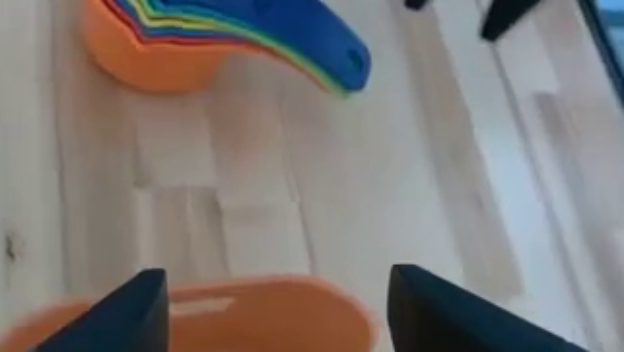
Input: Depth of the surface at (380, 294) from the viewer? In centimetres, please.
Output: Approx. 34.1 cm
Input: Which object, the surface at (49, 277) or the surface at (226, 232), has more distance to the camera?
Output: The surface at (226, 232)
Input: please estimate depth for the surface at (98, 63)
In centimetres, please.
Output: Approx. 32.7 cm
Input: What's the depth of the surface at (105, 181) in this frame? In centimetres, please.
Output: Approx. 30.0 cm
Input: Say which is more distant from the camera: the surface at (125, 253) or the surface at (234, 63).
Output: The surface at (234, 63)
